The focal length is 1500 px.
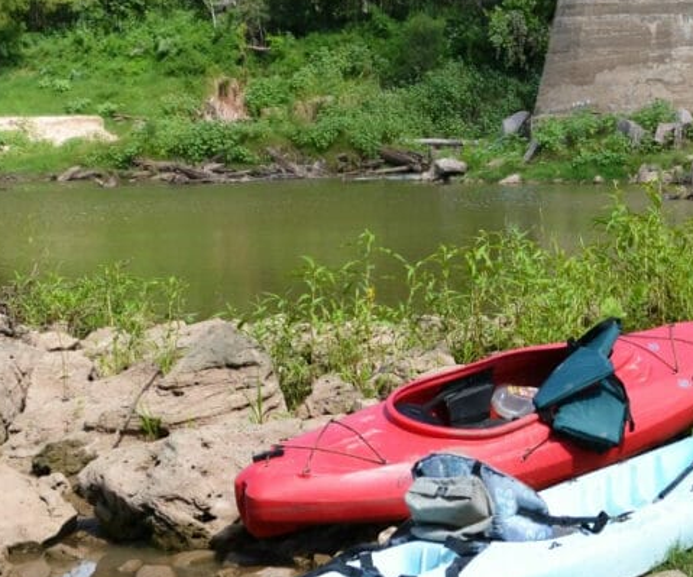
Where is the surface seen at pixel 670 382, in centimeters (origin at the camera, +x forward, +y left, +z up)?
(613, -134, -39)

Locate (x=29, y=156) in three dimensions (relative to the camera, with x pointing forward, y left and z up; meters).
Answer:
(22.68, 4.73, 1.98)

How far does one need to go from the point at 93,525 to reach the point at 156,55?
23.0 meters

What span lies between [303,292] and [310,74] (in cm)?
1571

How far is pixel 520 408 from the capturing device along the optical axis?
6.15m

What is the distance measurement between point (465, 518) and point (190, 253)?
832 centimetres

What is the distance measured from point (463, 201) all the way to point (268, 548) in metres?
10.9

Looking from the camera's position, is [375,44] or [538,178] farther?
[375,44]

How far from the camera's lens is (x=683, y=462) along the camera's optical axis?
18.6 feet

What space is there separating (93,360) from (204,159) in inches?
542

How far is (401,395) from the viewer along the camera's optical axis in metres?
6.05

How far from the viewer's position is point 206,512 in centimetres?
605

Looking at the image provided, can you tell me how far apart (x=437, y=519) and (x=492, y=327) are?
3018 millimetres

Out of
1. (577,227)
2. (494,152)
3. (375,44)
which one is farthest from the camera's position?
(375,44)

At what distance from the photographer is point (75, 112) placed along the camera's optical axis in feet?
86.9

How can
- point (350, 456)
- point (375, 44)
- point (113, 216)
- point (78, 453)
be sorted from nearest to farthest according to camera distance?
point (350, 456) < point (78, 453) < point (113, 216) < point (375, 44)

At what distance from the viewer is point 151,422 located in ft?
23.3

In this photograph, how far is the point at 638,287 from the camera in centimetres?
794

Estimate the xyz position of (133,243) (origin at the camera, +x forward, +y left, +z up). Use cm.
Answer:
(1398, 196, 42)

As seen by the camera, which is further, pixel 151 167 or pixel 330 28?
pixel 330 28

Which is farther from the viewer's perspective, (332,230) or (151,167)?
(151,167)

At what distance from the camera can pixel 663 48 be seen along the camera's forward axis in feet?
62.0

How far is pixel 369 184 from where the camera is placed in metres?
19.4
